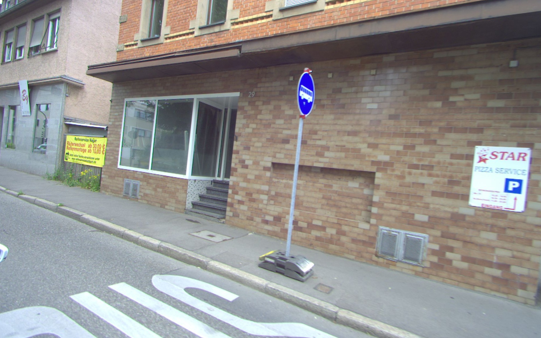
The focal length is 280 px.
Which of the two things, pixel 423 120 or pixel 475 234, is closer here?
pixel 475 234

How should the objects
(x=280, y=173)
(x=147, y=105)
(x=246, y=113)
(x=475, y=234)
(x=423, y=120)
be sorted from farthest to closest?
(x=147, y=105), (x=246, y=113), (x=280, y=173), (x=423, y=120), (x=475, y=234)

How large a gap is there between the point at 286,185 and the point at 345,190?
132cm

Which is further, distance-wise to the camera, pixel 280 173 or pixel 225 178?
pixel 225 178

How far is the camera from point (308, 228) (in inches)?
223

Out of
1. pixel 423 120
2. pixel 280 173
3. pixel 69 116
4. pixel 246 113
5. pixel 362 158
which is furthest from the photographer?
pixel 69 116

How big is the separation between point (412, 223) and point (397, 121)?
5.63 feet

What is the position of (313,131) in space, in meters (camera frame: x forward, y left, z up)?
(5.74, -0.87, 0.74)

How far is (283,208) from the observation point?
6.09 metres

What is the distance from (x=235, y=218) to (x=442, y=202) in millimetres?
4194

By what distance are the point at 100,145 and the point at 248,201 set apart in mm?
6680

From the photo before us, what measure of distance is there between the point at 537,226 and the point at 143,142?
10.6 m

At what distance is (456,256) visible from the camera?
4.37 m

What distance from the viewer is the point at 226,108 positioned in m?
8.41

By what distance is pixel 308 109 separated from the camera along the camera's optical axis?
168 inches

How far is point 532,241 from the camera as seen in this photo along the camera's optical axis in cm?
395

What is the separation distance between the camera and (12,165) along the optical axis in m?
13.4

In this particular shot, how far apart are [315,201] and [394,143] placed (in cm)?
185

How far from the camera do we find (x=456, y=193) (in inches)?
175

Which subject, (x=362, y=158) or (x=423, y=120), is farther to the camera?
(x=362, y=158)

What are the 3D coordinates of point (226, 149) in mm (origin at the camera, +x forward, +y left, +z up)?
(8401, 1299, 563)

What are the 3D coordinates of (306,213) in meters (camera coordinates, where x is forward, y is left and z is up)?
(5.71, -0.74, -0.88)

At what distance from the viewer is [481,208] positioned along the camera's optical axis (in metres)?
4.26
